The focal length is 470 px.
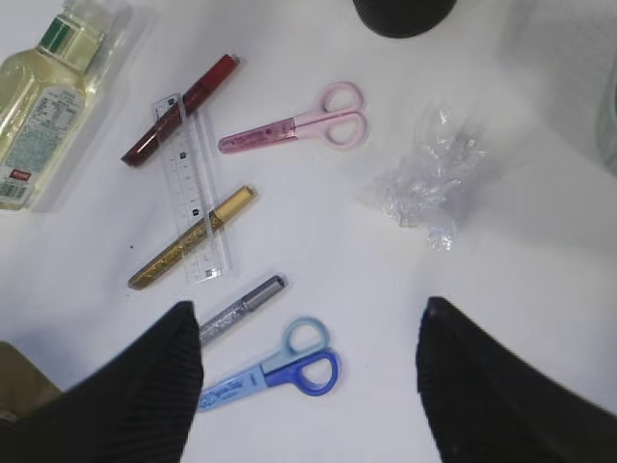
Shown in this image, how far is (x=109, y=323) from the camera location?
40.8cm

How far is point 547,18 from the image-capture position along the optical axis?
32.7 centimetres

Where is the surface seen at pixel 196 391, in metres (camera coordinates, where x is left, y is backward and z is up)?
(0.027, -0.114, -0.043)

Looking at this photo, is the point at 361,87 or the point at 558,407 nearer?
the point at 558,407

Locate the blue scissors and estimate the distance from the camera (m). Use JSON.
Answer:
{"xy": [275, 370], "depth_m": 0.344}

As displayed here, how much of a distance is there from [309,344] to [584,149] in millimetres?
226

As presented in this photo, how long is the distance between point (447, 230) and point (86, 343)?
1.045 ft

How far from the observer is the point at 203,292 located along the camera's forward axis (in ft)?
1.25

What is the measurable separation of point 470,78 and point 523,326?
172 millimetres

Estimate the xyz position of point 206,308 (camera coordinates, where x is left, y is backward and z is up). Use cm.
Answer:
(8.3, -37.9, -7.6)

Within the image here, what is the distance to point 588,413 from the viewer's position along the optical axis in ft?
0.23

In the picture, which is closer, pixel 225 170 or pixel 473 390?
pixel 473 390

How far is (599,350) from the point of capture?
28.6cm

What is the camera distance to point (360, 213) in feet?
1.14

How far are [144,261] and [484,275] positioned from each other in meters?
0.27

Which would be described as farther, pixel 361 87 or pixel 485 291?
pixel 361 87

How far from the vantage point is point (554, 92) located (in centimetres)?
31.7

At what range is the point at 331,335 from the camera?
1.121ft
